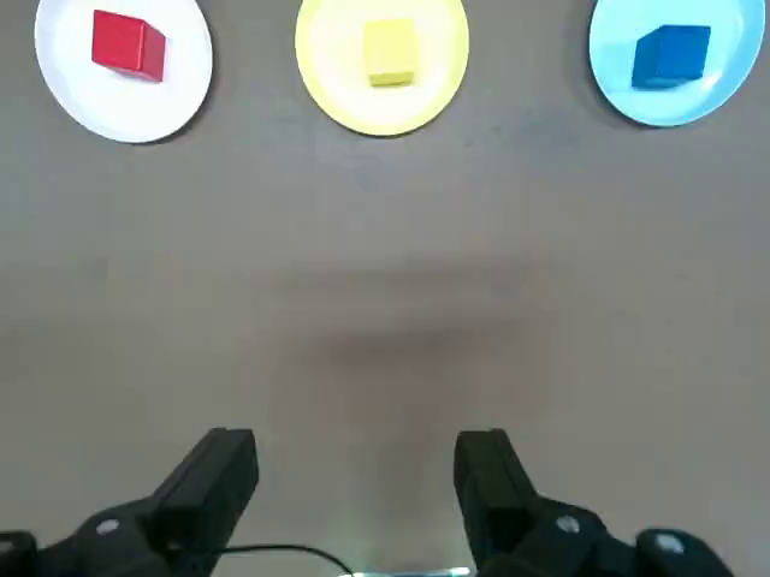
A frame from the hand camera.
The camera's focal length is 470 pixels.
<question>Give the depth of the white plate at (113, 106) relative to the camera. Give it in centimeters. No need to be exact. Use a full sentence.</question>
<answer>From the lens, the white plate at (113, 106) is about 51 centimetres away.</answer>
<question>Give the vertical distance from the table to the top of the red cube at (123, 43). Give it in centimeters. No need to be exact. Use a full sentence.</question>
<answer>The top of the red cube at (123, 43) is 5 centimetres above the table.</answer>
